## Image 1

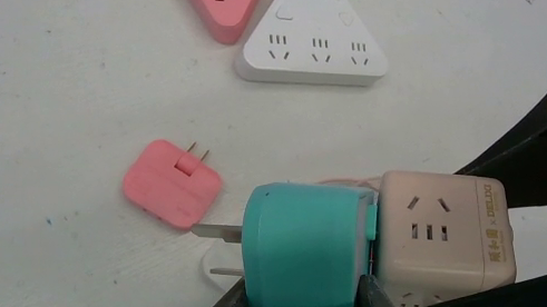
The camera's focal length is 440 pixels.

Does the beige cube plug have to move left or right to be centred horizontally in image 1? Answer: left
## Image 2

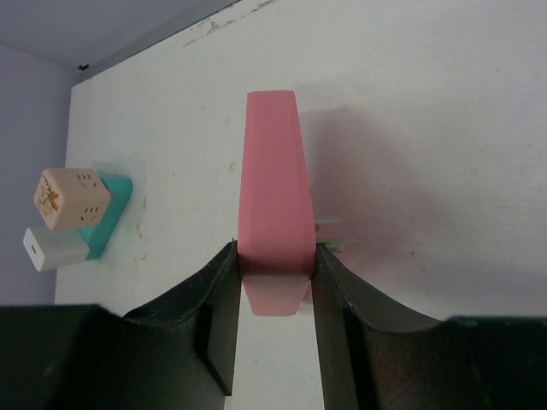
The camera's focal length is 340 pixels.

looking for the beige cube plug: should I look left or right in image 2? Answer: left
